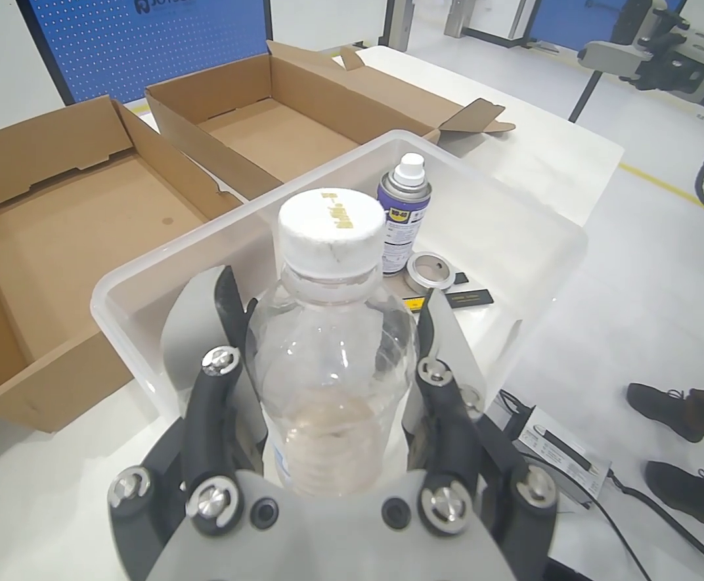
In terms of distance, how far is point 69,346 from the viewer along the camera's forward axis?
170 millimetres

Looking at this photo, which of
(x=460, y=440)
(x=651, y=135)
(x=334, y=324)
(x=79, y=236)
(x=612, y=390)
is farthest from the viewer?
(x=651, y=135)

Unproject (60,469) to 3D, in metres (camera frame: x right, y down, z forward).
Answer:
(-0.195, 0.120, 0.186)

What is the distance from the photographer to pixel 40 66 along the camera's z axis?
1.485 m

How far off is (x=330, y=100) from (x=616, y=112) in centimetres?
361.9

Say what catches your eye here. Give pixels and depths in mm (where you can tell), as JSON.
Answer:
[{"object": "clear bin", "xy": [180, 250]}, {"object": "clear bottle", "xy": [336, 391]}, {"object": "metal ring", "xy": [431, 273]}, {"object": "spray can", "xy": [405, 212], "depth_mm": 256}]

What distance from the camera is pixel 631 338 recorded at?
4.064 ft

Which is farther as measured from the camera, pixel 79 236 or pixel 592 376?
pixel 592 376

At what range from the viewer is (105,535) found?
170mm

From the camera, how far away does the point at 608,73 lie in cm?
26.6

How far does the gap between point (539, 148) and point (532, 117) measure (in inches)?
4.85

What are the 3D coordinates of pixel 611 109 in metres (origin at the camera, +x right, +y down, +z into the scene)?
(2.367, -1.650, 2.831)

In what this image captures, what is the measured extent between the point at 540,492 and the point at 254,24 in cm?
306.9

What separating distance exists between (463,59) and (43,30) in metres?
3.542

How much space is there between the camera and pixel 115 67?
1.762m

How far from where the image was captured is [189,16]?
1892 mm

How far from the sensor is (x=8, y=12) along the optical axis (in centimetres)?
124.7
